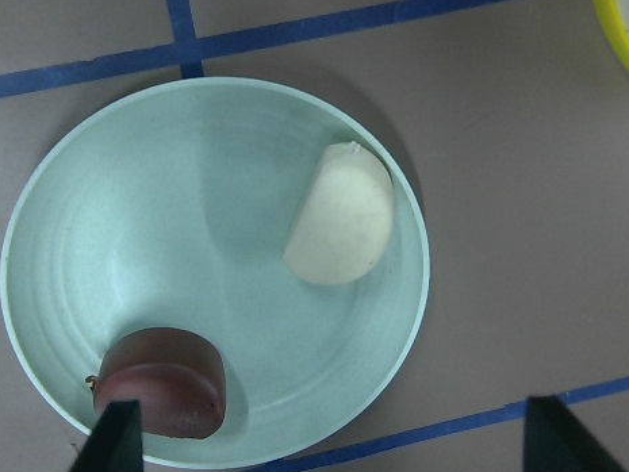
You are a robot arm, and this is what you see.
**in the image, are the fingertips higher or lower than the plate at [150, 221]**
The fingertips are lower in the image.

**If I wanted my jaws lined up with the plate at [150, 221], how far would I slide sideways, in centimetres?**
Something like 7.5 cm left.

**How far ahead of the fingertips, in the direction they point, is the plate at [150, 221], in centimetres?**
About 14.6 cm along the axis.

